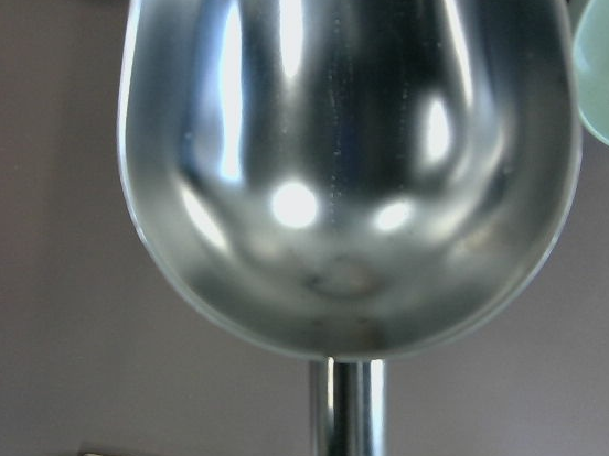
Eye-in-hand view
The point at [12, 327] and the point at [329, 221]: which of them is farther from the lens?
The point at [12, 327]
I need to know which of the point at [168, 323] and the point at [450, 175] is farther from the camera.
The point at [168, 323]
What depth would a depth sensor at the camera report for the point at [161, 447]? In inches, please.
19 in
Tell me the distance from the viewpoint to the point at [376, 371]. In inches, please.
5 in
I'd like to know the distance between the point at [161, 447] and the point at [329, 221]. In inches, please.
17 in
Estimate the distance from the camera to the point at [515, 354]. In inches, please.
18 in
